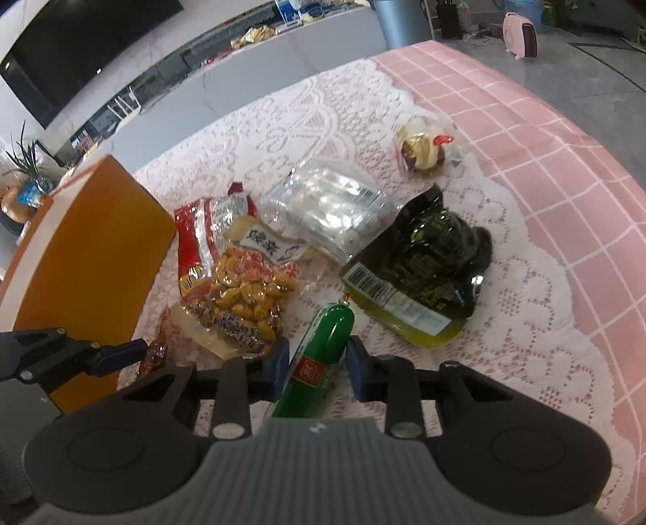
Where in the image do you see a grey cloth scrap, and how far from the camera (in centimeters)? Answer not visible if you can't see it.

not visible

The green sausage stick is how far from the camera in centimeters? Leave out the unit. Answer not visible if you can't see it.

13.0

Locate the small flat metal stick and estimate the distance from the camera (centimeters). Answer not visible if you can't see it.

not visible

